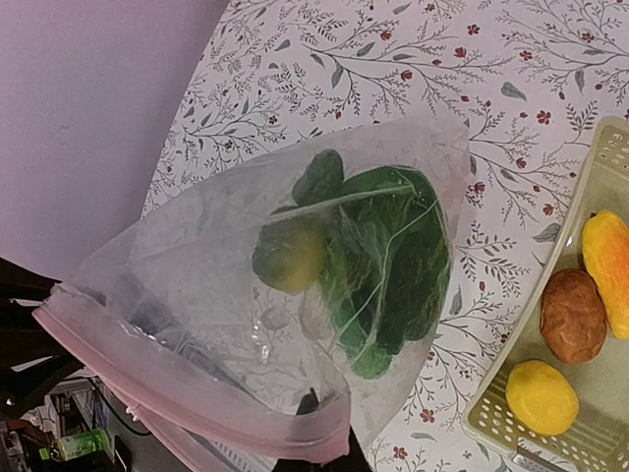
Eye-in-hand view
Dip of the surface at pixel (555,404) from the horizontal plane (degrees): 9
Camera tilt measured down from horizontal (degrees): 59
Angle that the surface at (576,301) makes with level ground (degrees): 13
